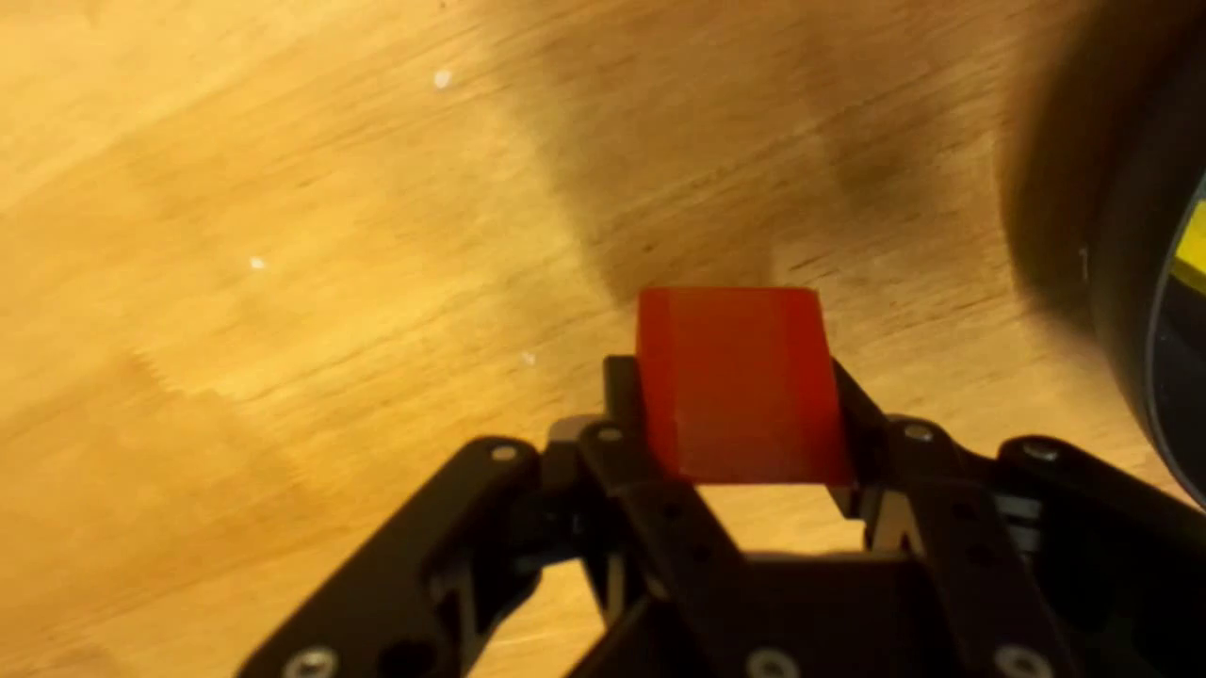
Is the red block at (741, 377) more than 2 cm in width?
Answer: Yes.
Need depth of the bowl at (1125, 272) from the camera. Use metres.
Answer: I'd say 0.148 m.
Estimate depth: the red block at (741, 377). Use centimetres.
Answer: About 14.7 cm from the camera.
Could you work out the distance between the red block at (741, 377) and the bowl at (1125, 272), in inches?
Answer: Just about 3.3 in.
